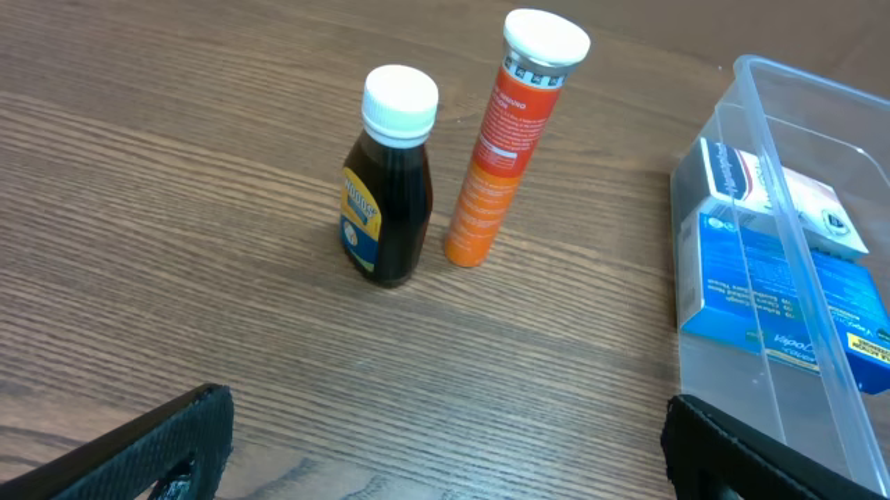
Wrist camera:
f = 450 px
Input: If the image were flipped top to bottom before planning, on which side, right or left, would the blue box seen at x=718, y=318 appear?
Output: right
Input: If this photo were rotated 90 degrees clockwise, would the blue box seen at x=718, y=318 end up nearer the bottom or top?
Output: bottom
